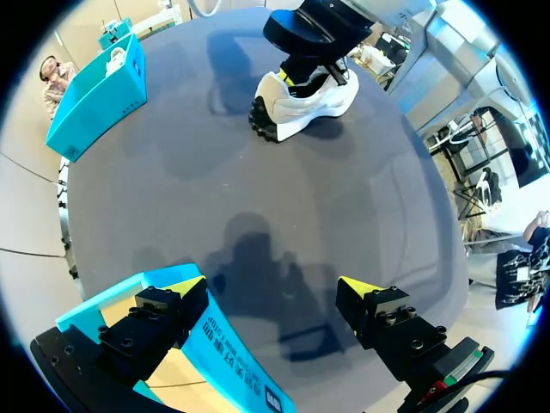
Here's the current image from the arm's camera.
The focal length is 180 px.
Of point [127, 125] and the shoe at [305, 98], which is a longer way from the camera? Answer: point [127, 125]
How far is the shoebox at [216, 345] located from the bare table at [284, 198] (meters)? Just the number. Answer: 0.238
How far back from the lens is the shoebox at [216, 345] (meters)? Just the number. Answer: 0.164
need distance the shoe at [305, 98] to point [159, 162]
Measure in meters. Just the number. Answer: 0.284
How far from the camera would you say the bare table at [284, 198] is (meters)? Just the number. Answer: 0.296
